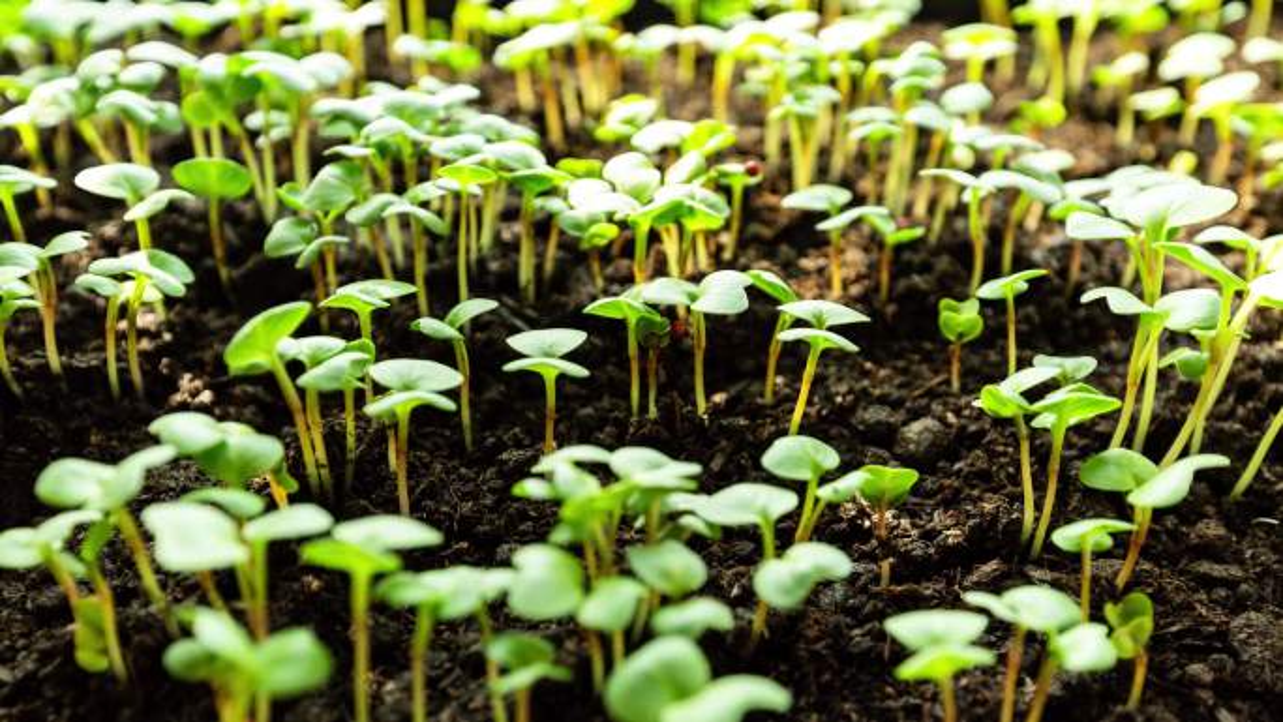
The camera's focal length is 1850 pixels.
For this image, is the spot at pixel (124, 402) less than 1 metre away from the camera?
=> yes
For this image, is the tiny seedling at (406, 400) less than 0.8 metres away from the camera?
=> yes
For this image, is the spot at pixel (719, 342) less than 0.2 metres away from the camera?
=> no
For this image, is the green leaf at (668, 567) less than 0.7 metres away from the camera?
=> yes
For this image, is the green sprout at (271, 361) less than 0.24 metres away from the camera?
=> no
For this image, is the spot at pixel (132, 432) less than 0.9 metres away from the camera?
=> yes
